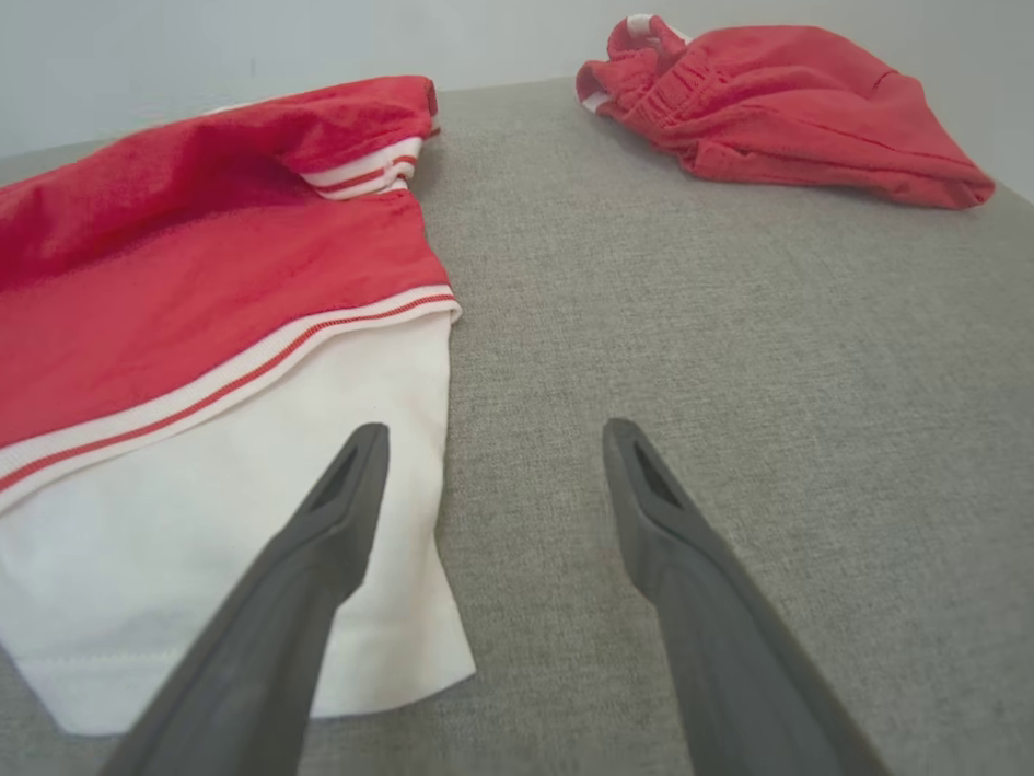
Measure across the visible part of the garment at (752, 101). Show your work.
Physical size ≈ 19.1 cm
Edge pixels: (577, 80), (940, 125)
Size in the image = √((940 - 577)² + (125 - 80)²) = 366 px
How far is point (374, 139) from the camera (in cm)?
23.0
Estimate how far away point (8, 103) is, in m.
0.51
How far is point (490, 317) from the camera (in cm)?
19.4
